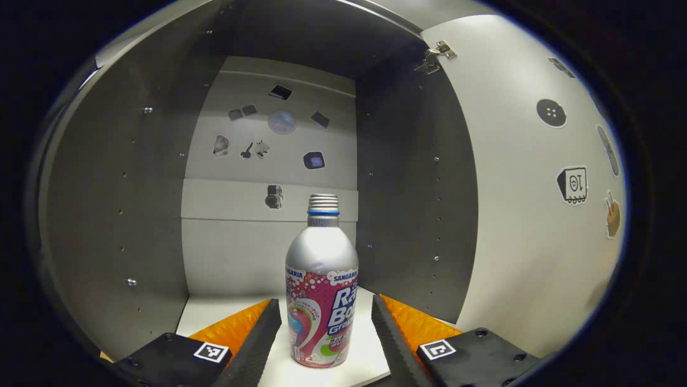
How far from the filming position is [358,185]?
0.426 metres

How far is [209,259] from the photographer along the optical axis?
25.6 centimetres

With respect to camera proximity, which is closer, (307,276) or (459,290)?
(307,276)

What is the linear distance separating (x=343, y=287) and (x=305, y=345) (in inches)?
3.23

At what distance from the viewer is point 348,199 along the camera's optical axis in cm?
40.7

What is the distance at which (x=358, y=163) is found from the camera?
1.411ft

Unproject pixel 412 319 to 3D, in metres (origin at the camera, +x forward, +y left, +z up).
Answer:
(0.099, -0.047, -0.088)

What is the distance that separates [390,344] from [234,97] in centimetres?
46.2

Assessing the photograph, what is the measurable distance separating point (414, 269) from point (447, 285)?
0.065 metres

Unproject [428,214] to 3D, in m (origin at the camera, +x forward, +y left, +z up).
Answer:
(0.270, -0.123, -0.032)

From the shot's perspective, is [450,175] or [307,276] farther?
[450,175]

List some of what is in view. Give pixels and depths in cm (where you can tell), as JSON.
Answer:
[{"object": "bottle", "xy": [321, 294], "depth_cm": 13.6}, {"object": "shelf", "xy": [324, 382]}, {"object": "cabinet", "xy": [111, 187]}]

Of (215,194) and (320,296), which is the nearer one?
(320,296)

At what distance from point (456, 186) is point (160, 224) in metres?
0.374

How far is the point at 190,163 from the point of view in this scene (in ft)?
0.864

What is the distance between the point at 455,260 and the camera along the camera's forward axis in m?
0.218

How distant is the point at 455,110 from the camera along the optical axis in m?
0.235

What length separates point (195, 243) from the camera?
24.8 cm
